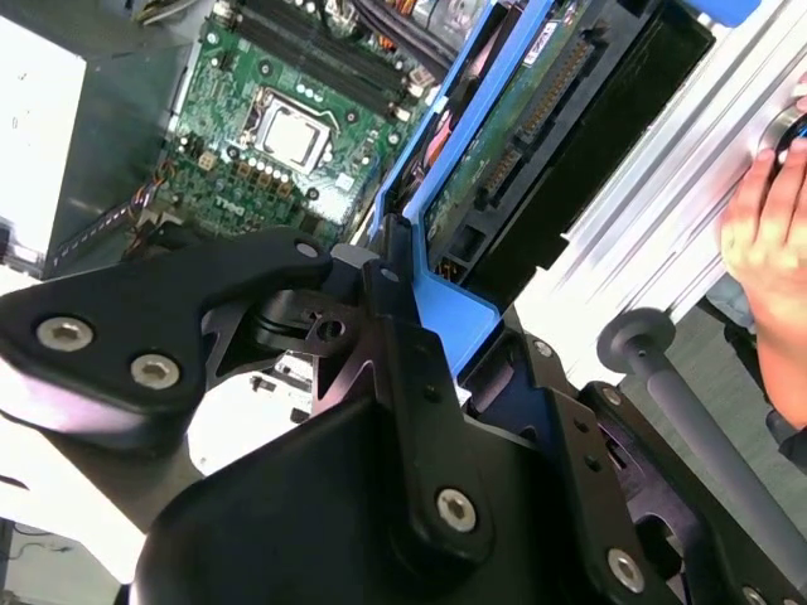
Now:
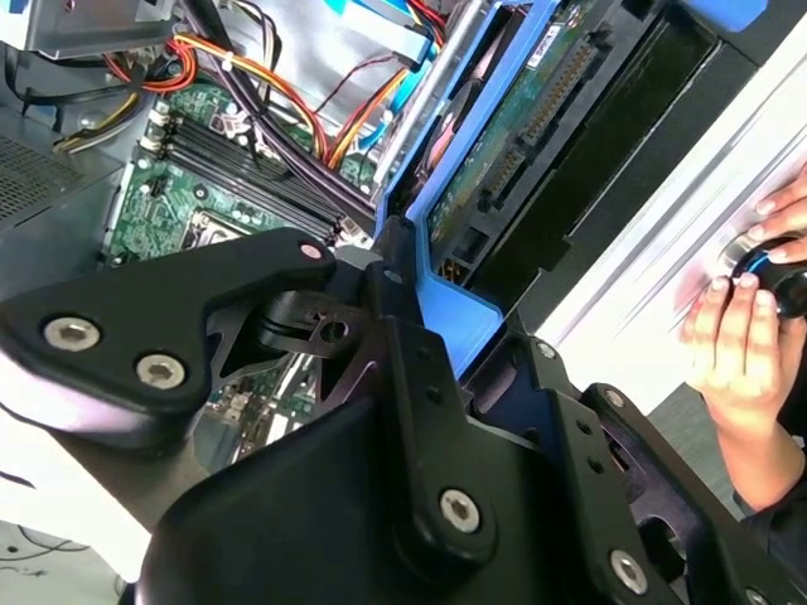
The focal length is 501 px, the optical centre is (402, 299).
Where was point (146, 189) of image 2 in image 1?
[215, 62]
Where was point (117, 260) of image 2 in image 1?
[183, 141]
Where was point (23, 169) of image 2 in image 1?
[108, 23]
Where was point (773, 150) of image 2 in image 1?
out of view
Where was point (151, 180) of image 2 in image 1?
[219, 55]
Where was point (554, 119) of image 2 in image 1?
moved
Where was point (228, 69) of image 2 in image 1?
out of view
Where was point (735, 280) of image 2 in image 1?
[780, 154]
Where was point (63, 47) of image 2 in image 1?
out of view
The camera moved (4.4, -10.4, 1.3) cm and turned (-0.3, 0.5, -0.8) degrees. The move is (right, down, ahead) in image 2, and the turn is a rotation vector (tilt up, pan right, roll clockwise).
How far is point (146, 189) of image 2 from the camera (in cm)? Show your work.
Same point in image 1: (215, 62)
Lens distortion: small
Without the rotation = (215, 62) rotated by (0.3, -0.5, 0.8) degrees = (213, 55)
Disparity in y = 55 − 189 = -134 px
Pixels from centre = 55 − 299 = -244 px
Depth = (focal length × move down − pixels from centre × move ahead) ÷ disparity = (501 × (-10.4) − (-244) × 1.3) ÷ (-134) = (-5210.4 − (-317.2)) ÷ (-134) = -4893.2 ÷ (-134) = 36.5 cm
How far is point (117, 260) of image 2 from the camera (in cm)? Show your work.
Same point in image 1: (183, 141)
Lens distortion: small
Without the rotation = (183, 141) rotated by (0.3, -0.5, 0.8) degrees = (180, 134)
Disparity in y = 134 − 260 = -126 px
Pixels from centre = 134 − 299 = -165 px
Depth = (focal length × move down − pixels from centre × move ahead) ÷ disparity = (501 × (-10.4) − (-165) × 1.3) ÷ (-126) = (-5210.4 − (-214.5)) ÷ (-126) = -4995.9 ÷ (-126) = 39.6 cm
